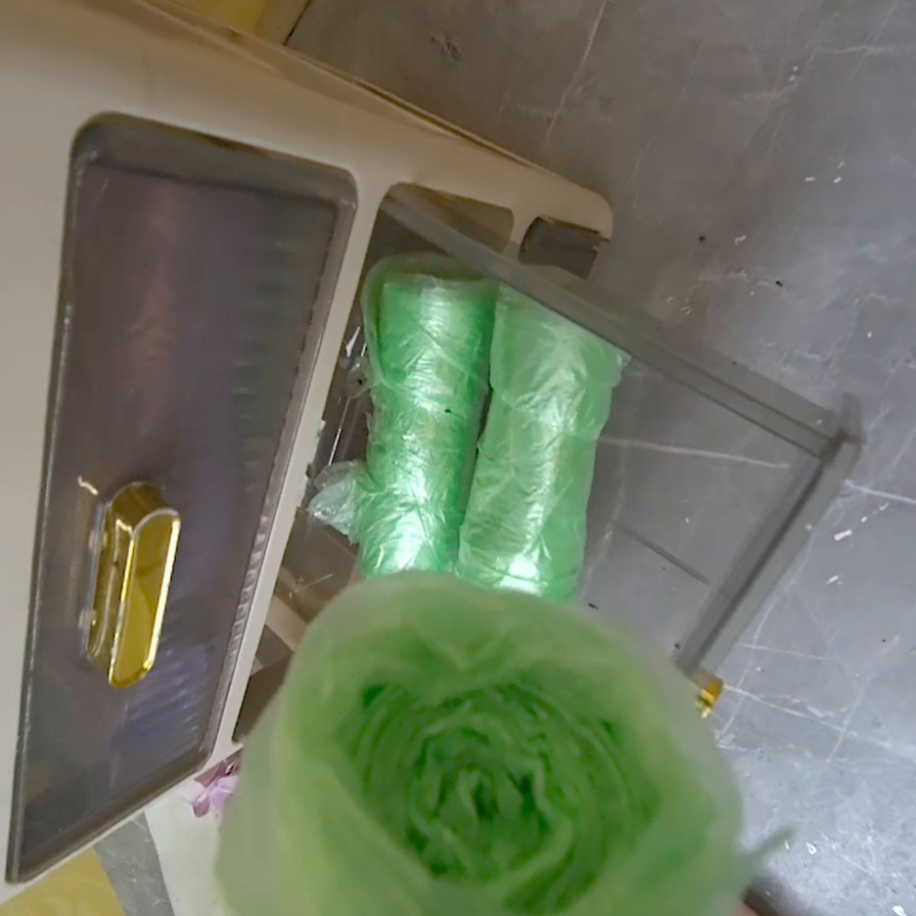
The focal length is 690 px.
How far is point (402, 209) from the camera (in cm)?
16.7
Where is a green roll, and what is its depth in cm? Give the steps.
Location: (554, 368)
Edge pixels: (483, 434), (595, 457)
Apparent span = sqrt((595 - 483)**2 + (457 - 434)**2) = 114 px
Real span ~ 3.3 cm
Depth = focal length * real span / apparent span = 690 * 3.3 / 114 = 20.0 cm
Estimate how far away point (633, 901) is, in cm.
8.0
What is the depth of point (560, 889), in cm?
8.0
